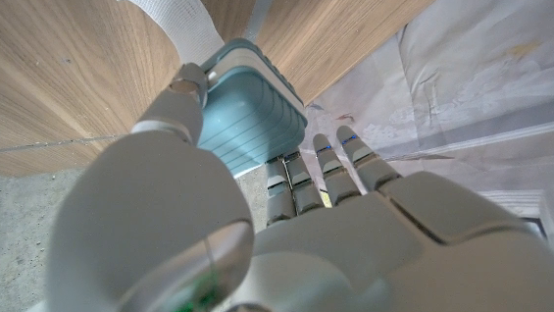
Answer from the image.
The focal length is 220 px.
The distance between the lens and the spot at pixel column 365, row 166 is 119 millimeters.
Looking at the spot at pixel column 453, row 109 and the spot at pixel column 540, row 59, the one further back is the spot at pixel column 453, row 109.
Seen from the camera, the spot at pixel column 379, row 21 lies at a depth of 329 millimeters.
Checking the spot at pixel column 388, row 3 against the spot at pixel column 281, row 61, the farther from the camera turns out to be the spot at pixel column 281, row 61.
The range from the camera to the spot at pixel column 424, row 166 is 359 millimeters.
